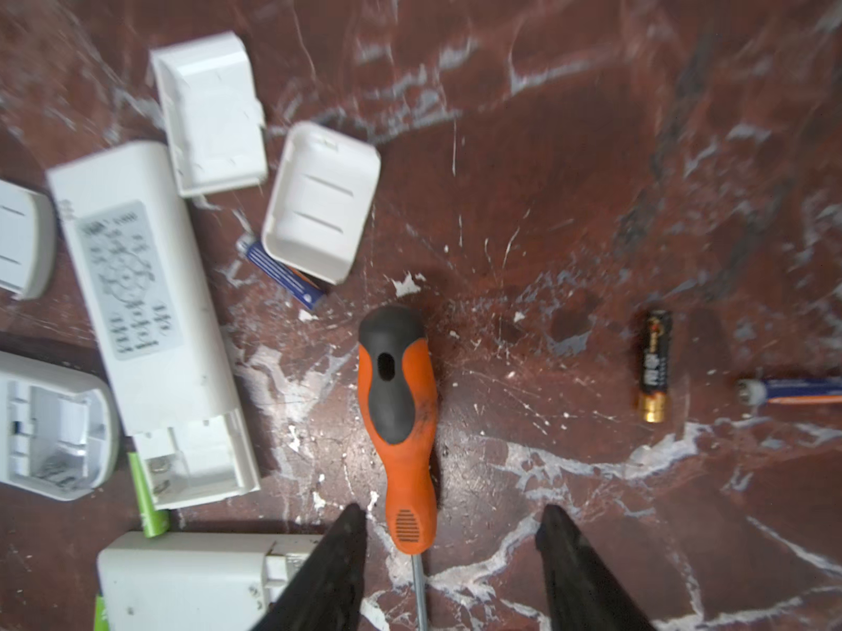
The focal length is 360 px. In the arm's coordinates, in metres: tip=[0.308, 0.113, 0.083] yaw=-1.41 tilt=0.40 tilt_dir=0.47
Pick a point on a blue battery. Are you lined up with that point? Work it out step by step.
Blue battery: pixel (284, 274)
Spot straight below the gripper: (464, 419)
Gap right in the picture ≈ -0.079 m
Gap up in the picture ≈ 0.063 m
Picture right, in the arm's axes = (cos(yaw), sin(yaw)) = (cos(-1.41), sin(-1.41)) = (0.160, -0.987)
Picture up, in the arm's axes = (-sin(yaw), cos(yaw)) = (0.987, 0.160)
Move = gap right × picture right + gap up × picture up = -0.079 × (0.160, -0.987) + 0.063 × (0.987, 0.160) = (0.050, 0.088) m
New position = tip + move = (0.308, 0.113) + (0.050, 0.088) = (0.358, 0.201) m
Distance to move = √(0.050² + 0.088²) = 0.101 m
Lined up (within 0.02 m)? 0.101 ≥ 0.02, so no
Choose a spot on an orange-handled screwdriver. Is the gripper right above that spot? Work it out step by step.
Orange-handled screwdriver: pixel (399, 416)
Spot straight below the gripper: (464, 419)
Gap right in the picture ≈ -0.022 m
Gap up in the picture ≈ 0.013 m
Picture right, in the arm's axes = (cos(yaw), sin(yaw)) = (cos(-1.41), sin(-1.41)) = (0.160, -0.987)
Picture up, in the arm's axes = (-sin(yaw), cos(yaw)) = (0.987, 0.160)
Move = gap right × picture right + gap up × picture up = -0.022 × (0.160, -0.987) + 0.013 × (0.987, 0.160) = (0.009, 0.024) m
New position = tip + move = (0.308, 0.113) + (0.009, 0.024) = (0.317, 0.137) m
Distance to move = √(0.009² + 0.024²) = 0.026 m
Lined up (within 0.02 m)? 0.026 ≥ 0.02, so no
